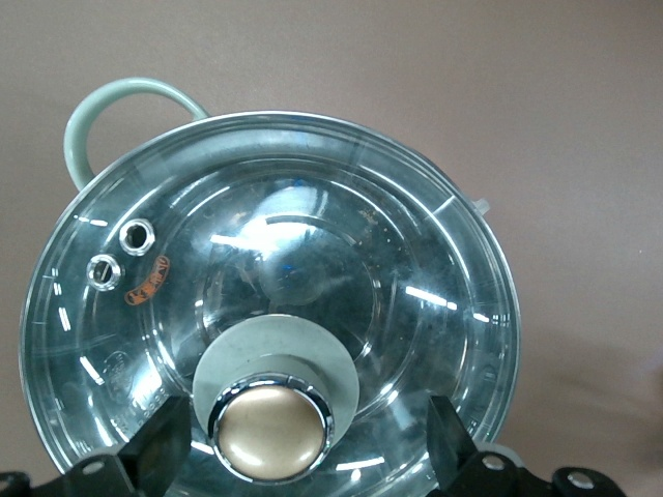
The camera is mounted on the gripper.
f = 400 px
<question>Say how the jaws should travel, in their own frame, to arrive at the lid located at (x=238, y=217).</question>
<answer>left 1.5 in, then up 3.0 in, then forward 1.8 in</answer>
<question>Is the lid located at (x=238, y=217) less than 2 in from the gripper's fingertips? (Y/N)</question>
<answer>N</answer>
